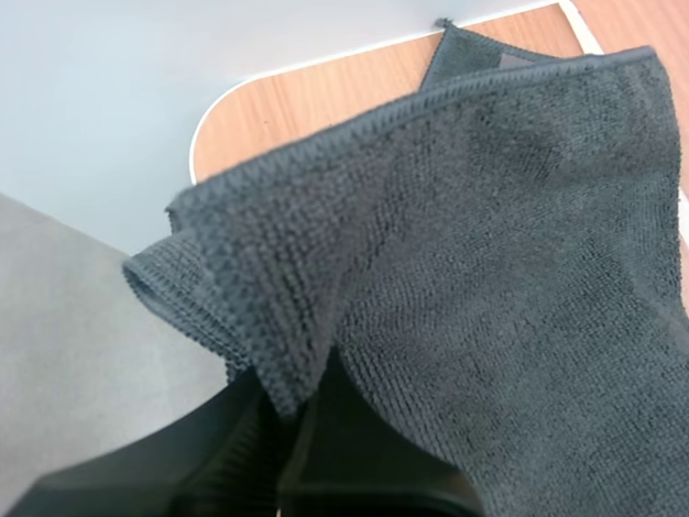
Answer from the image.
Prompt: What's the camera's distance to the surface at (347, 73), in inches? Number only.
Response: 9.0

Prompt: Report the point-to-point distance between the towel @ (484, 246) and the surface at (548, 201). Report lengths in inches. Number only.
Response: 1.7

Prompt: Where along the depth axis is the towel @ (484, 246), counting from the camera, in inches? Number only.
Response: 7.2

